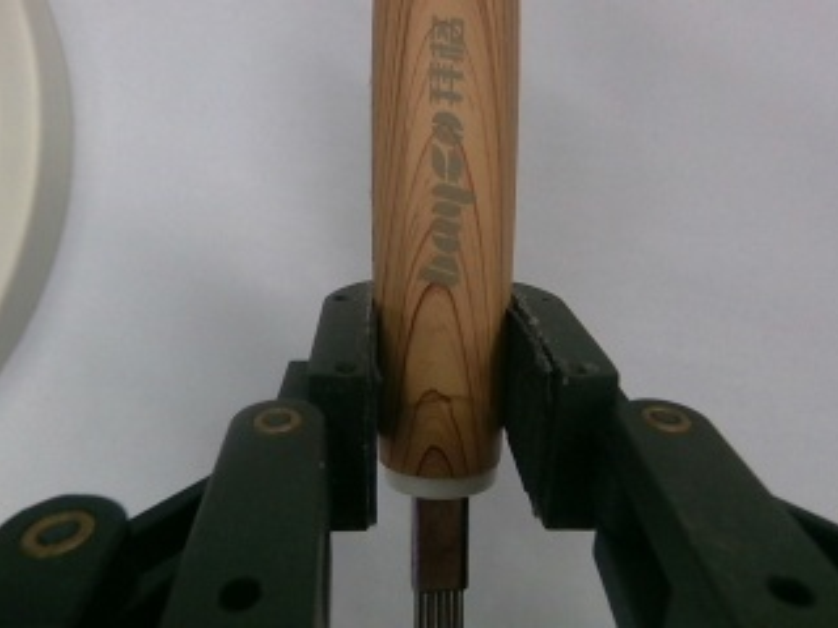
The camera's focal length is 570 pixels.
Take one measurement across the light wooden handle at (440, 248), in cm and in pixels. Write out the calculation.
Real size ≈ 2.2 cm
Edge pixels: (375, 248), (511, 248)
Size in the image = 511 - 375 = 136 px
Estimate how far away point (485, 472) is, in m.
0.093
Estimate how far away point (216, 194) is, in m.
0.149
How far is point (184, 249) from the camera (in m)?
0.149
